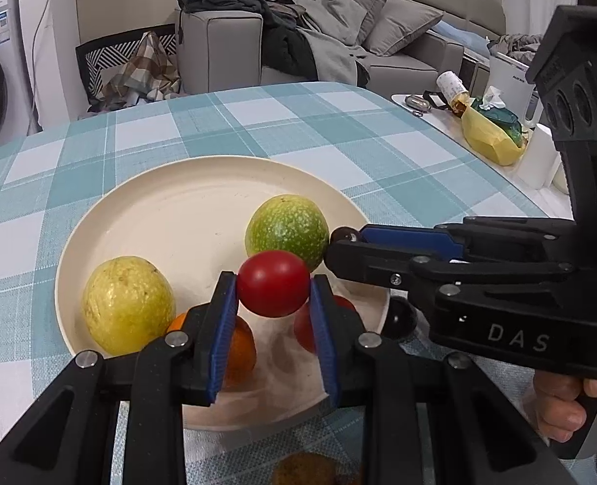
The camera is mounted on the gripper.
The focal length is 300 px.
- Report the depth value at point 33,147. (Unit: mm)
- 259 mm
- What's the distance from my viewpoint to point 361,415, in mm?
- 135 mm
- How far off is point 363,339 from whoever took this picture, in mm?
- 83 mm
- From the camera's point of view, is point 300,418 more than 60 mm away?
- yes
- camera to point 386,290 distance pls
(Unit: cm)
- 15.8 cm
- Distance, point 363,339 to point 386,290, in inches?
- 3.1 in
